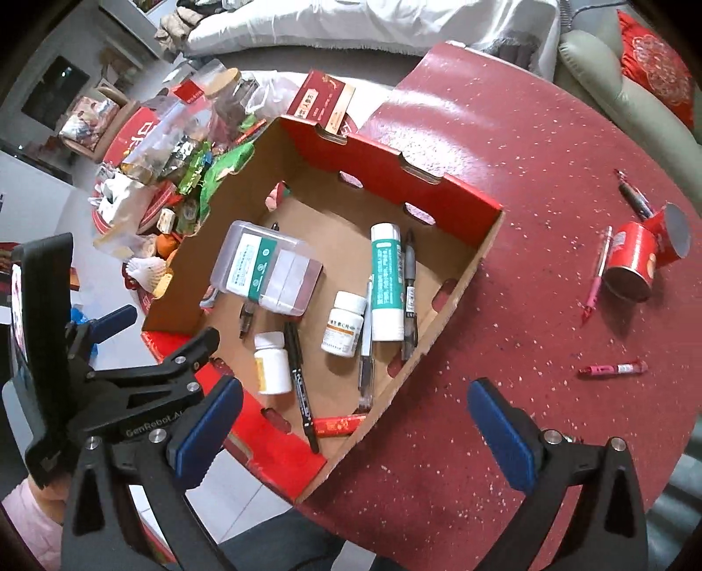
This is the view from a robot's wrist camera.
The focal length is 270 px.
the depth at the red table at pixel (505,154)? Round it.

Approx. 26 centimeters.

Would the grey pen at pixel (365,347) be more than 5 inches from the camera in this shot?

Yes.

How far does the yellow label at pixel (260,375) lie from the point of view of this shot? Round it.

Approx. 25 centimeters.

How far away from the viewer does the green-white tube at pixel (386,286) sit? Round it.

Approx. 24 centimeters.

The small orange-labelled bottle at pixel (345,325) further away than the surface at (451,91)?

No.

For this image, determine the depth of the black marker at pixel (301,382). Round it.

Approx. 26 centimeters.

